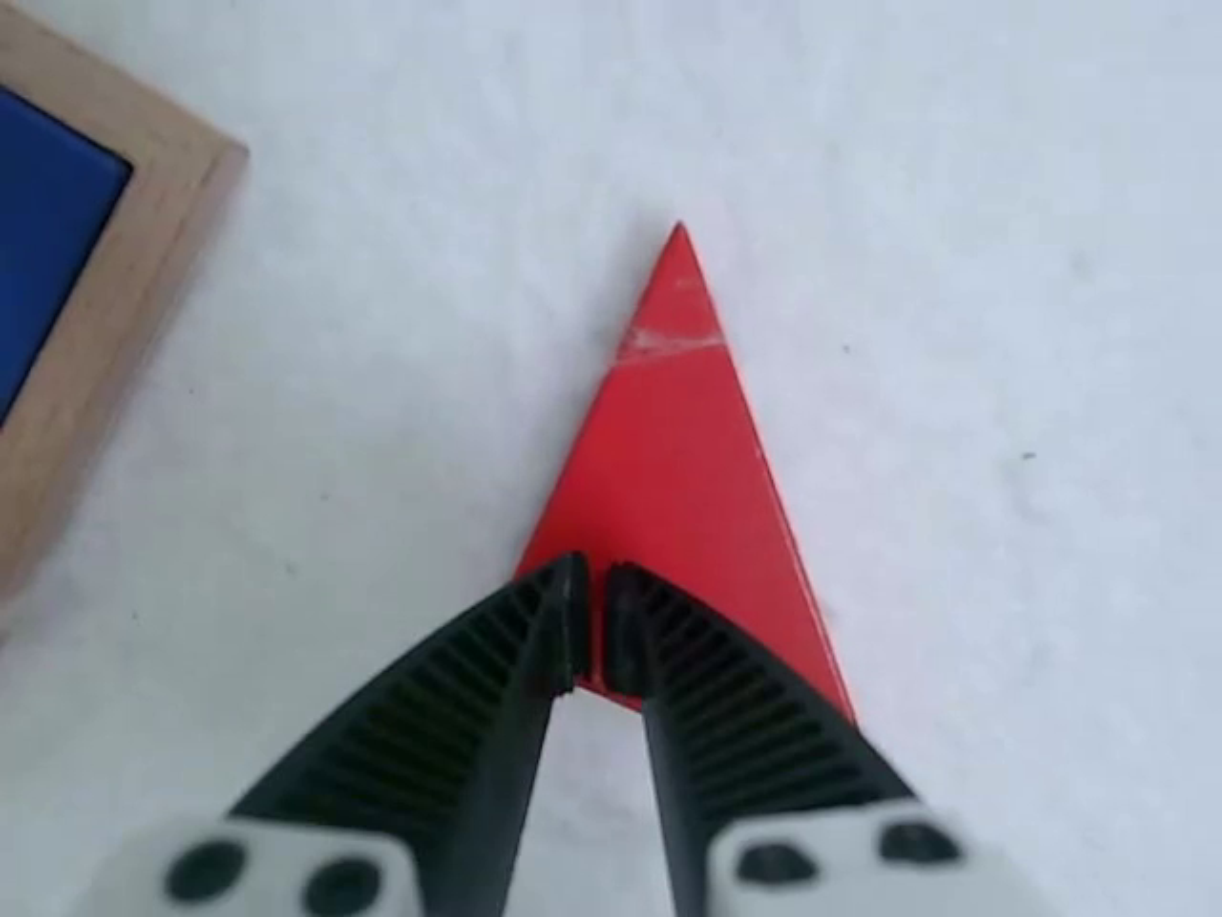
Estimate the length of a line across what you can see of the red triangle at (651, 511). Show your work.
Actual span ≈ 4.0 cm
Endpoints: (523, 555), (772, 470)
Span in pixels = √((772 - 523)² + (555 - 470)²) = 263 px
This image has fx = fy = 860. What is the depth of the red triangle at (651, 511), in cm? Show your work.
Depth = focal length × actual span / span in pixels = 860 × 4.0 / 263 = 13.1 cm
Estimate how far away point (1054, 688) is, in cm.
13.8
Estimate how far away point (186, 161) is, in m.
0.119
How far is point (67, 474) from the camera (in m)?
0.128
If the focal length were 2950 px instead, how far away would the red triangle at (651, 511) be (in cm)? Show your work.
Depth = focal length × actual span / span in pixels = 2950 × 4.0 / 263 = 44.9 cm
